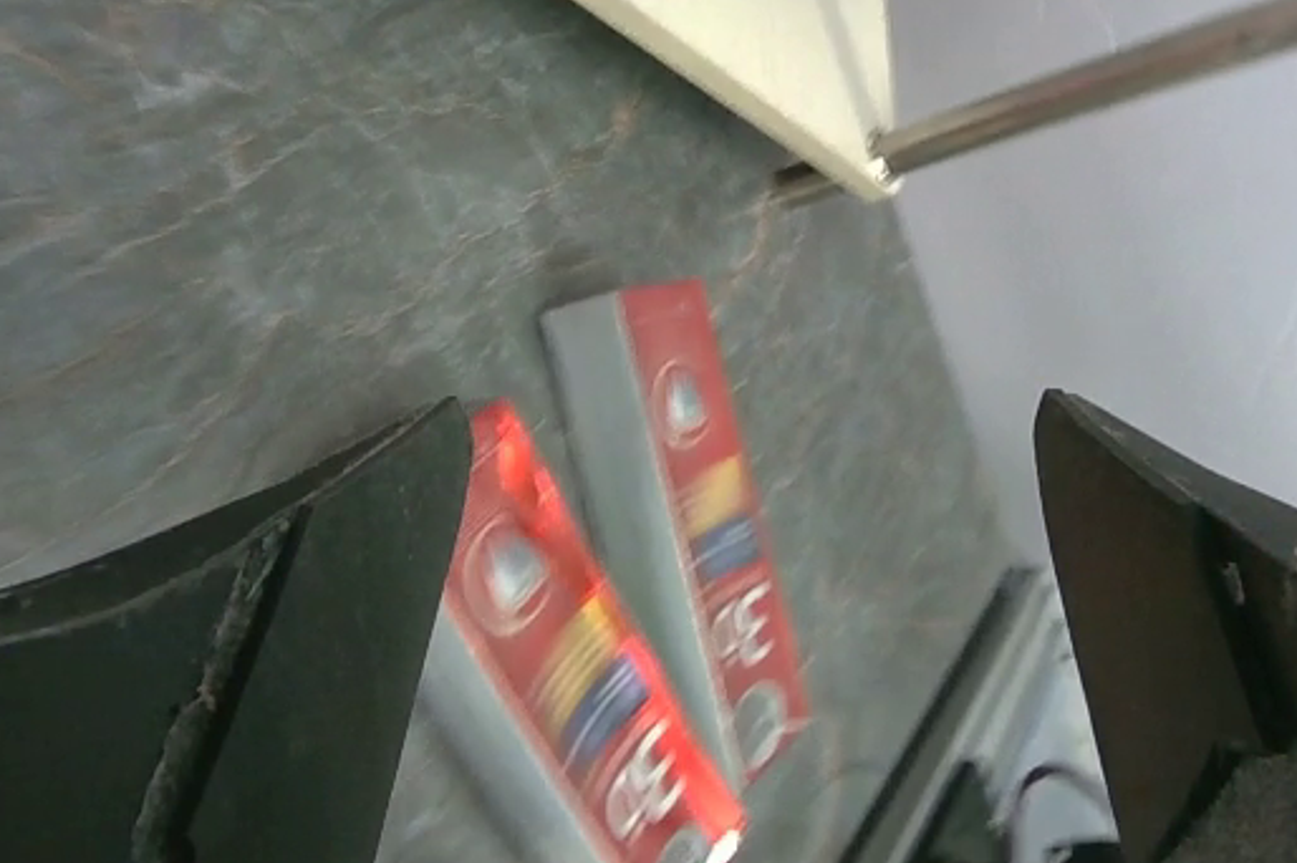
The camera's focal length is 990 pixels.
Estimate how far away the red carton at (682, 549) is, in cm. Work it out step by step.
Physical span ~ 19.0 cm
Edge pixels: (617, 294), (743, 783)
Span in the image = sqrt((743 - 617)**2 + (783 - 294)**2) = 505 px
Depth = focal length * physical span / span in the image = 990 * 19.0 / 505 = 37.2 cm
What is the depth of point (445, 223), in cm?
36.6
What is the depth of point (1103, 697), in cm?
11.7
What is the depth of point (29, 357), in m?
0.246
